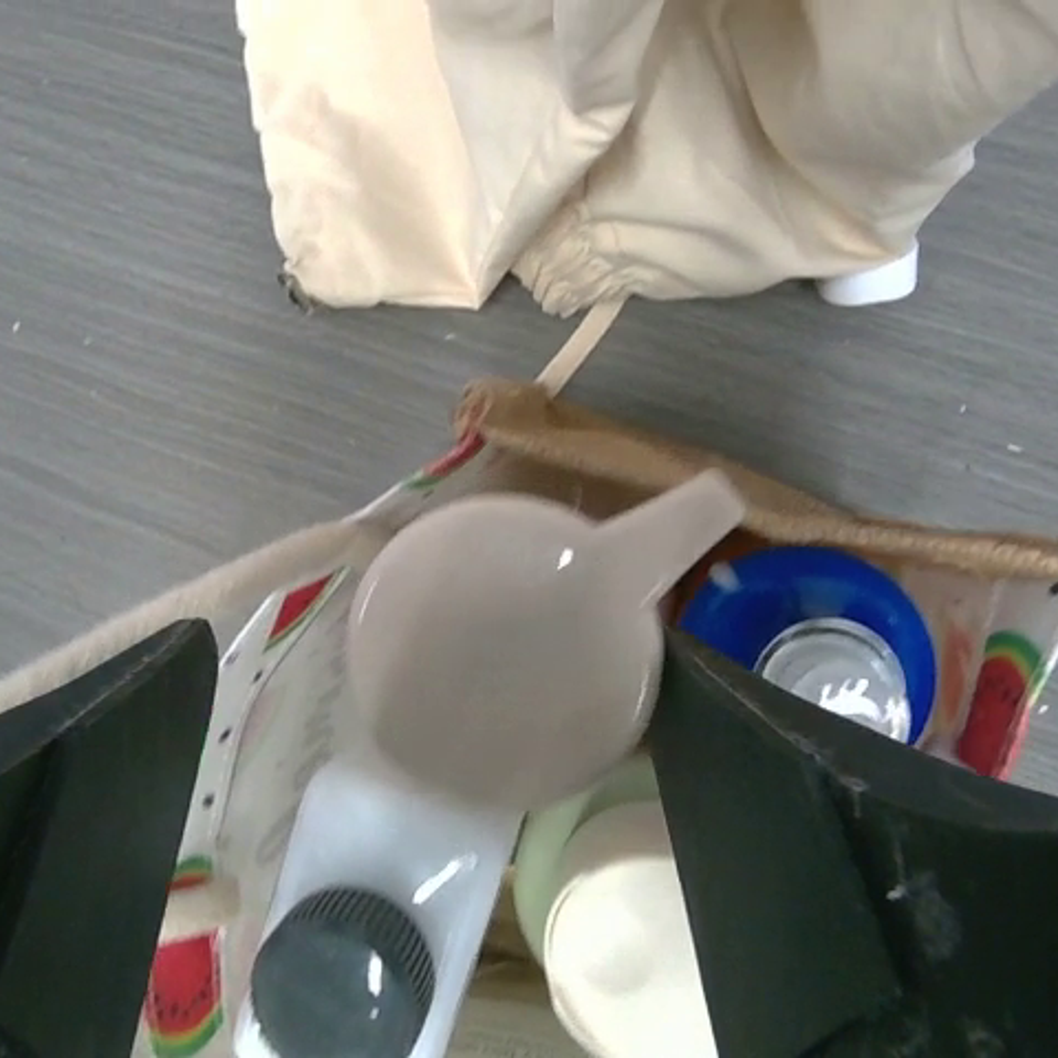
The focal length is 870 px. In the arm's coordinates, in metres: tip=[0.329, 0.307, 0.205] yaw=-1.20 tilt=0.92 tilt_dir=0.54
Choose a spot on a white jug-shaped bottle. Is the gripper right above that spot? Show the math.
White jug-shaped bottle: pixel (380, 871)
Going straight down, the gripper lands at: (423, 642)
Error right in the image ≈ -0.015 m
Error up in the image ≈ -0.051 m
Image right, in the arm's axes = (cos(yaw), sin(yaw)) = (cos(-1.20), sin(-1.20)) = (0.362, -0.932)
Image up, in the arm's axes = (-sin(yaw), cos(yaw)) = (0.932, 0.362)
Move = error right * image right + error up * image up = -0.015 * (0.362, -0.932) + (-0.051) * (0.932, 0.362) = (-0.053, -0.004) m
New position = tip + move = (0.329, 0.307) + (-0.053, -0.004) = (0.276, 0.303) m
Distance to move = sqrt((-0.053)^2 + (-0.004)^2) = 0.053 m
Lined up (within 0.02 m)? 0.053 >= 0.02, so no
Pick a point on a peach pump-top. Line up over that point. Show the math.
Peach pump-top: pixel (503, 651)
Going straight down, the gripper lands at: (423, 642)
Error right in the image ≈ 0.017 m
Error up in the image ≈ 0.001 m
Image right, in the arm's axes = (cos(yaw), sin(yaw)) = (cos(-1.20), sin(-1.20)) = (0.362, -0.932)
Image up, in the arm's axes = (-sin(yaw), cos(yaw)) = (0.932, 0.362)
Move = error right * image right + error up * image up = 0.017 * (0.362, -0.932) + 0.001 * (0.932, 0.362) = (0.007, -0.015) m
New position = tip + move = (0.329, 0.307) + (0.007, -0.015) = (0.336, 0.292) m
Distance to move = sqrt(0.007^2 + (-0.015)^2) = 0.017 m
Already lined up (within 0.02 m)? 0.017 < 0.02, so yes
